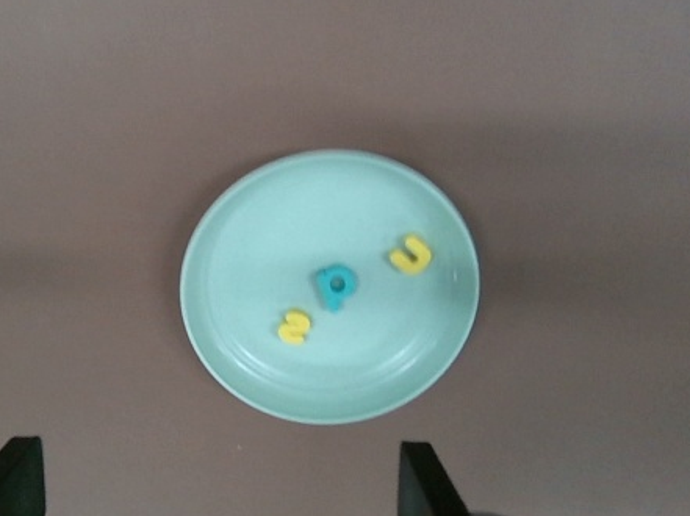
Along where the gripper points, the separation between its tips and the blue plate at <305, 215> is 0.25 m.
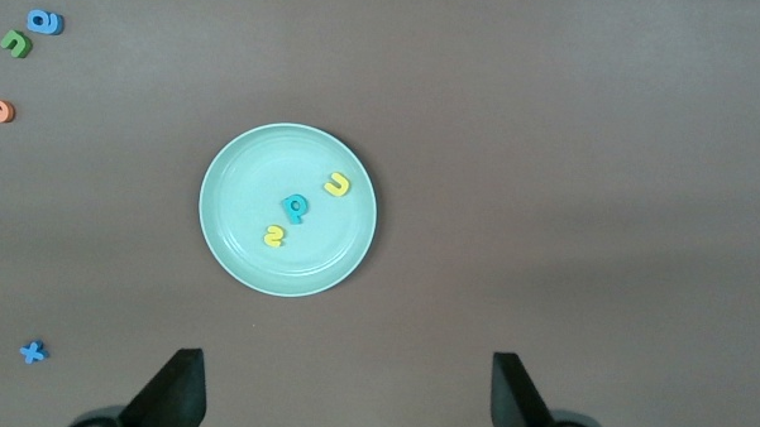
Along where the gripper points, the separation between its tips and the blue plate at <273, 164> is 0.40 m.
